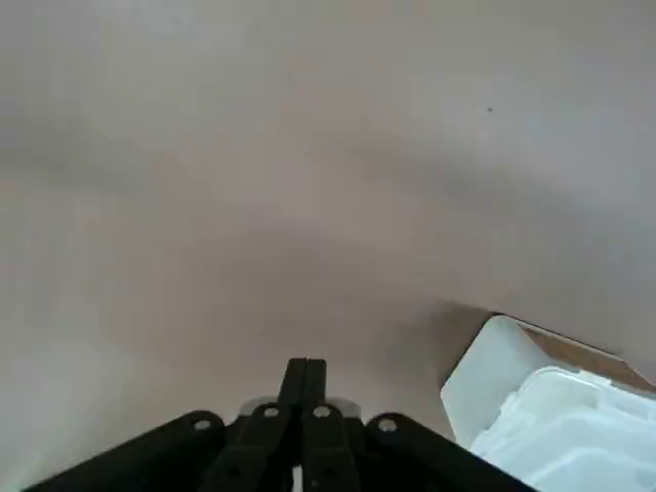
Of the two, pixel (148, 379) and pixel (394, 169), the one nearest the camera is pixel (394, 169).
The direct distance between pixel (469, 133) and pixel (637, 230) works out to 21.9 cm.
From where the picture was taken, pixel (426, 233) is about 40.2 cm away.
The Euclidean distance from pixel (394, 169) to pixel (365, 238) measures 7.3 cm.
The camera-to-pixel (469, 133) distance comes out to 36.5 cm.
